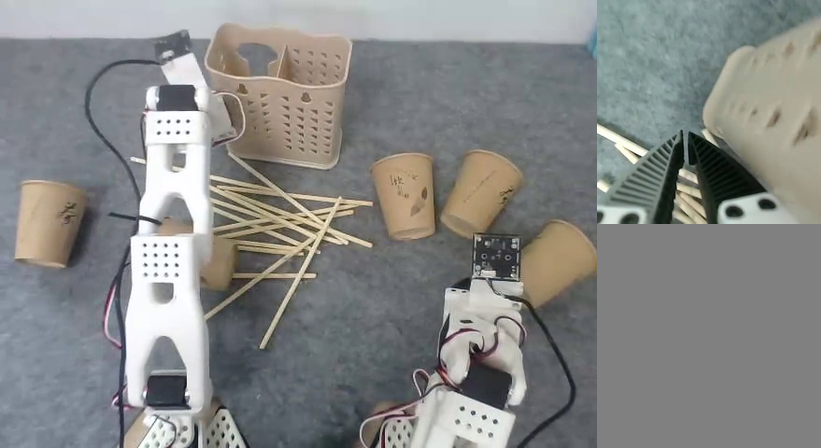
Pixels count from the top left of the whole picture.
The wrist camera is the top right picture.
Operator: Find the distance between the spot at pixel <625, 28> and the camera. Give it in cm.
Robot: 15.1
Operator: Estimate how far from the lens the spot at pixel <699, 201> is. Give it in cm.
Robot: 16.8
Operator: Distance of the spot at pixel <728, 164> from the lens, in cm?
Robot: 10.1
Operator: Which one is less deep in the scene, the spot at pixel <648, 188> or the spot at pixel <694, 195>?
Robot: spot at pixel <648, 188>
Operator: How far is the spot at pixel <694, 195> from the spot at pixel <728, 164>, in cm?
Robot: 8.0
Operator: The spot at pixel <692, 146> — depth, in cm?
Robot: 11.9
Operator: Camera distance of the spot at pixel <708, 72>, in cm?
Robot: 16.5
Operator: Let me check the distance from the spot at pixel <699, 201> to the spot at pixel <648, 188>. Give it in cm.
Robot: 9.3
